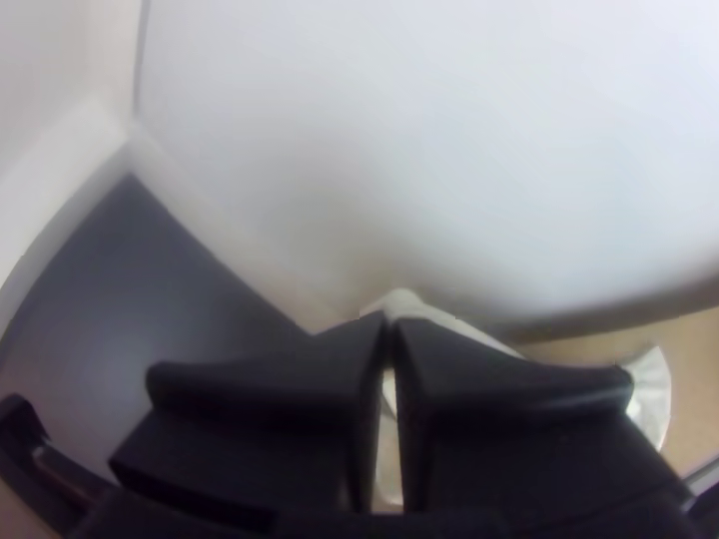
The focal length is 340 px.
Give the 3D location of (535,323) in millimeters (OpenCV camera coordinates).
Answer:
(452, 153, 803)

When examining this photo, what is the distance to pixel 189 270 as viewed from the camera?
1.638m

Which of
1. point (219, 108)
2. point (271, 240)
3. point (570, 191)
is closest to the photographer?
point (570, 191)

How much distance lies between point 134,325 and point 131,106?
3.311 ft

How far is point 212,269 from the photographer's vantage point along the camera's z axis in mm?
1707

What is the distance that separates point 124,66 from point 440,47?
109.1 centimetres

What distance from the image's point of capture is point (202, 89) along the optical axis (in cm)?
72.5

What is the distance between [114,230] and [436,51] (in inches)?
68.11

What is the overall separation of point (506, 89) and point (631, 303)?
55.0cm

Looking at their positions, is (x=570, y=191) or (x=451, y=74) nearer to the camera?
(x=451, y=74)

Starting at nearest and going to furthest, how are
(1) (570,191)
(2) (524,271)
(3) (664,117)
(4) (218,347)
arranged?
(3) (664,117), (1) (570,191), (2) (524,271), (4) (218,347)

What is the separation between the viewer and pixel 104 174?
1248 millimetres

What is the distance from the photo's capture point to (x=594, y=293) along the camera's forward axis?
619 millimetres

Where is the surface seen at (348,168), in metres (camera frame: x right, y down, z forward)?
(-0.026, -0.212, 0.700)

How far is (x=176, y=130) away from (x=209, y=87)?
32.7cm

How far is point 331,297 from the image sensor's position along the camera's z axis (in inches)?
51.21

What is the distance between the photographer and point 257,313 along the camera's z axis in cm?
180.0

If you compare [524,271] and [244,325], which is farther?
[244,325]

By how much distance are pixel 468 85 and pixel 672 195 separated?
382 mm

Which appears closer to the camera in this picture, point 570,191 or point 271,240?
point 570,191

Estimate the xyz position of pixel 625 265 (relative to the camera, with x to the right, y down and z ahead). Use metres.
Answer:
(0.512, 0.007, 0.520)

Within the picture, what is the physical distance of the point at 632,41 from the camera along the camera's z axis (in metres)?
0.247

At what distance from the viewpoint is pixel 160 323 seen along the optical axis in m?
1.490
